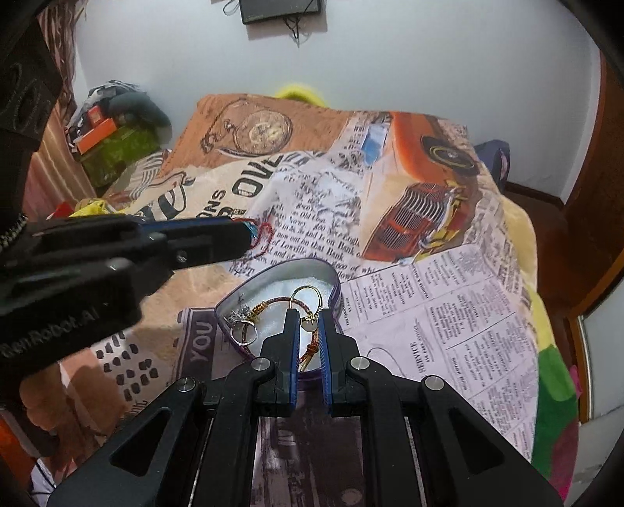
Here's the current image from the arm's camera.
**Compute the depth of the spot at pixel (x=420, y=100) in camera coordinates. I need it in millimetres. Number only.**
969

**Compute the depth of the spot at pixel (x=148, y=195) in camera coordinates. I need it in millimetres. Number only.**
449

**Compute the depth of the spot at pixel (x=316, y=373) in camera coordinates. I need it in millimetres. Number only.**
135

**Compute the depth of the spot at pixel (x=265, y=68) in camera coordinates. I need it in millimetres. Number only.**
989

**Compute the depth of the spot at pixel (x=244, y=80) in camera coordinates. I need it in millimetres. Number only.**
1052

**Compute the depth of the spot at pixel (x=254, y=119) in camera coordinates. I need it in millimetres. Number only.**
477

